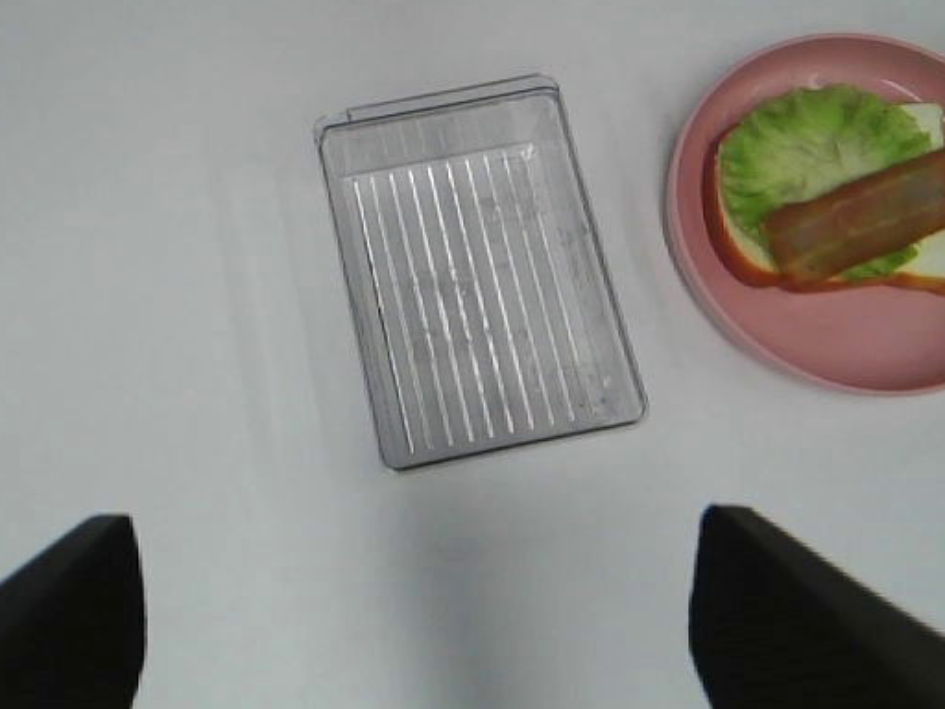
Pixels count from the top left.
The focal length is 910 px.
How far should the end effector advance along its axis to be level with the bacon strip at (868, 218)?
15 inches
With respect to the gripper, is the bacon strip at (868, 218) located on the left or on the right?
Right
